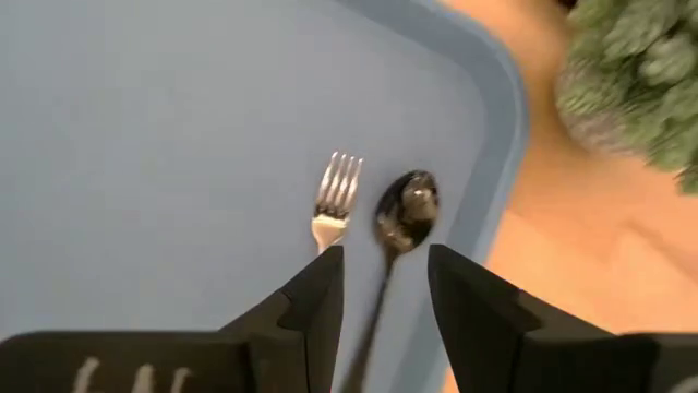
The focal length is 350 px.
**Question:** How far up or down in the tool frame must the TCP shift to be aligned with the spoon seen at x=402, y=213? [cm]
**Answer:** down: 2.4 centimetres

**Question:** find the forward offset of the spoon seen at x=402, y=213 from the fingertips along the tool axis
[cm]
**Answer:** 9.3 centimetres

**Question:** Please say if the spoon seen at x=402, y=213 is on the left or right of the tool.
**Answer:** right

